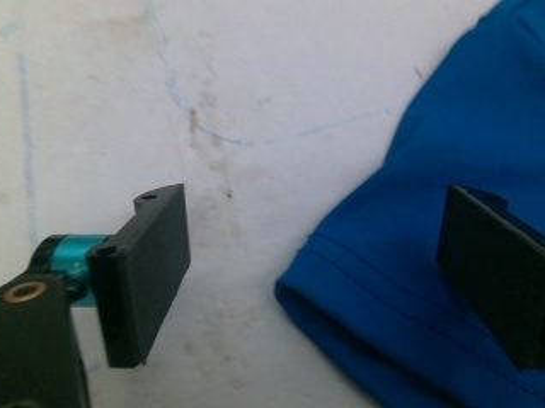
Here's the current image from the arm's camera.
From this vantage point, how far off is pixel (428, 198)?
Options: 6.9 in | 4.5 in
4.5 in
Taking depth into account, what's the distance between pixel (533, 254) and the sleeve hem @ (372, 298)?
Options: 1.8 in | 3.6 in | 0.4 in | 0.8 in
1.8 in
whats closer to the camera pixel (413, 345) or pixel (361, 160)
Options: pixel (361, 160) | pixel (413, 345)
pixel (413, 345)
